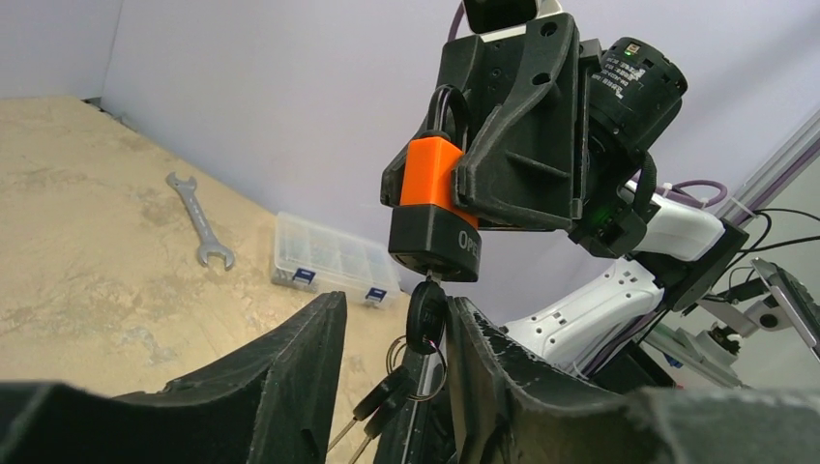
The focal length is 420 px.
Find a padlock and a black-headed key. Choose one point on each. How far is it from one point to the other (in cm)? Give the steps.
Padlock: at (431, 207), depth ≈ 13.7 cm
Black-headed key: at (426, 315), depth ≈ 13.6 cm
Offset in the image plane ≈ 3.5 cm
Depth offset = 13.7 - 13.6 = 0.1 cm
Total distance = √(offset in the image plane² + depth offset²) = √(3.5² + 0.1²) = 3.5 cm
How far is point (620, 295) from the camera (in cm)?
48.0
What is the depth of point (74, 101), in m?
0.70
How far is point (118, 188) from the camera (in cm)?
58.2
